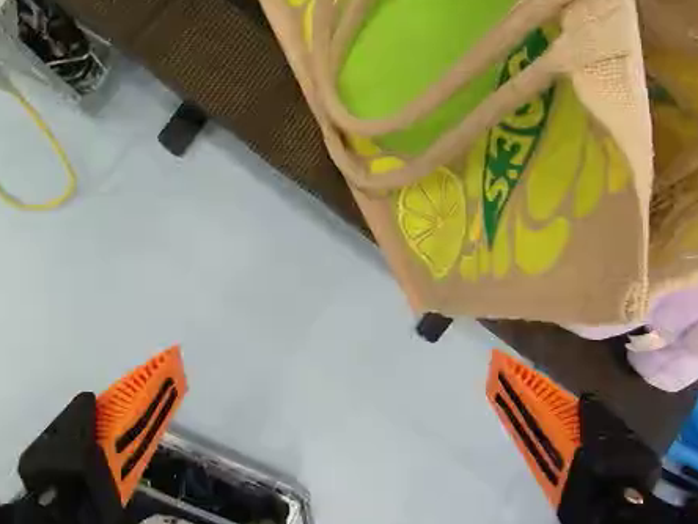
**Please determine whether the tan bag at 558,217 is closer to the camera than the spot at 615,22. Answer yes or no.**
No.

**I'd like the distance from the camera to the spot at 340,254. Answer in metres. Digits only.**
1.082

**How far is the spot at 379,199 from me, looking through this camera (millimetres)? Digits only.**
406

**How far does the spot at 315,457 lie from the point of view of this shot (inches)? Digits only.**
41.0

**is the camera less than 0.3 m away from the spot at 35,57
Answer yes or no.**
No.

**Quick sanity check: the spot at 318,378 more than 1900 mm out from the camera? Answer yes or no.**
No.

